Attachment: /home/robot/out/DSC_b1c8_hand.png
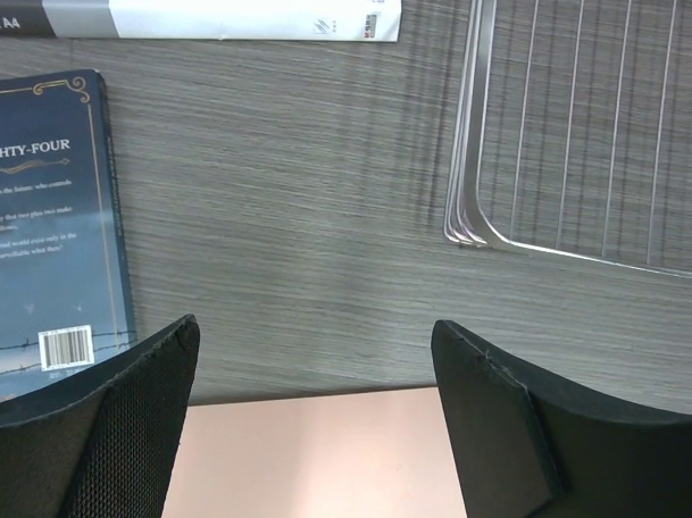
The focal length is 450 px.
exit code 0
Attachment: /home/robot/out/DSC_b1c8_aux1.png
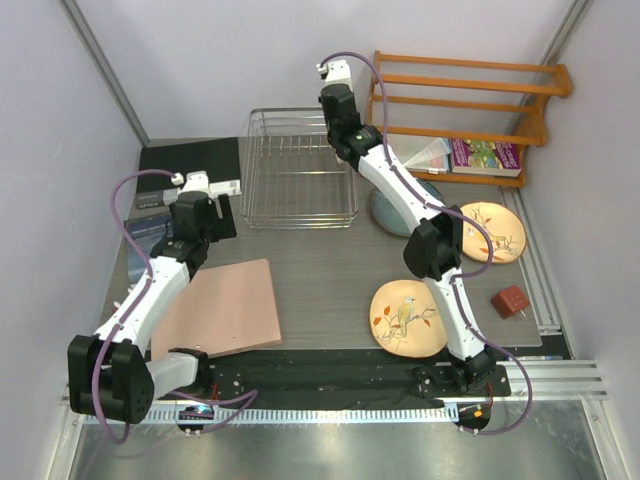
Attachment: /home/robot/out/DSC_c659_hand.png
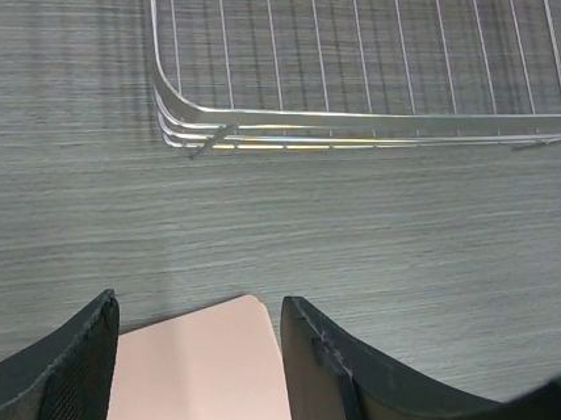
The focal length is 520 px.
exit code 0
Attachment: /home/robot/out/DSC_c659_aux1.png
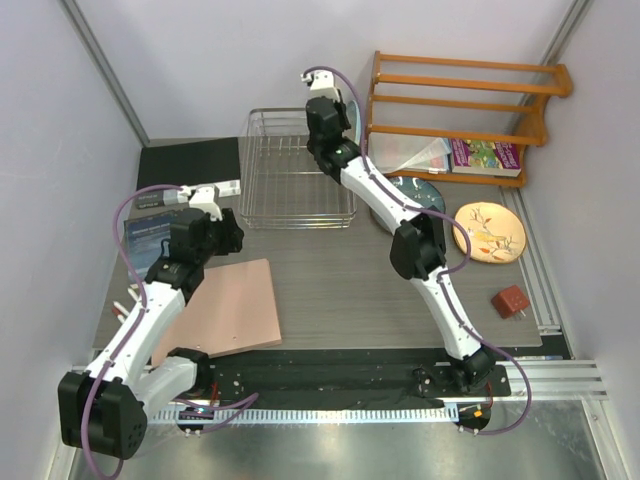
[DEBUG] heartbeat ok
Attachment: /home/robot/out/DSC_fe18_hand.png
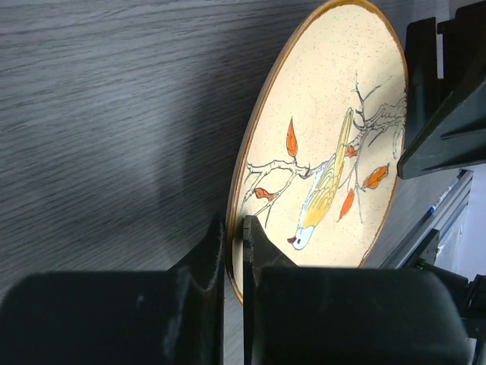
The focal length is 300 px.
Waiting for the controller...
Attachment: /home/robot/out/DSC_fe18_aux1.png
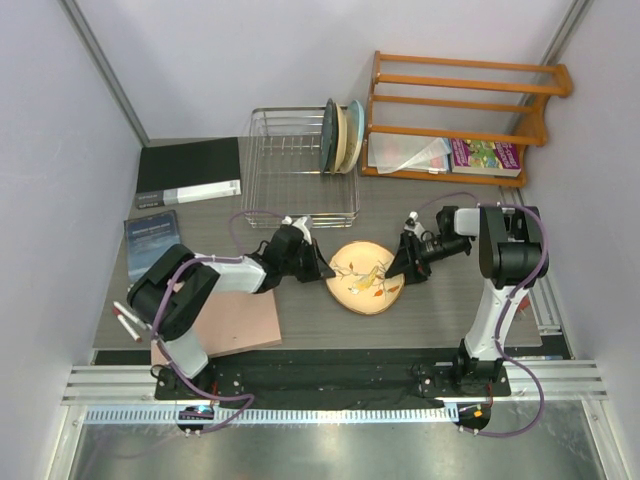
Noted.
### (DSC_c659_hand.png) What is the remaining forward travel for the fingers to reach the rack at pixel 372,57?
Looks like 9.4 inches.

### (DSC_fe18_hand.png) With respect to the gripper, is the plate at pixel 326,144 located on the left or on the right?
Right, no doubt.

